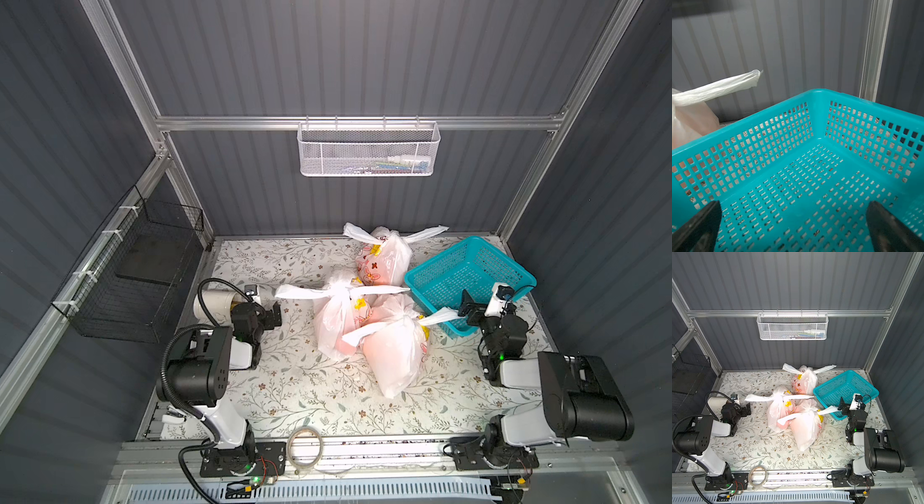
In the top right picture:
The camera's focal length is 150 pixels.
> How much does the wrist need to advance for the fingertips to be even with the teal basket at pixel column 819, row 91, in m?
0.239 meters.
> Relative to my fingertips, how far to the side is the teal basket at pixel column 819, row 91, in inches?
Right: 1.8 inches.
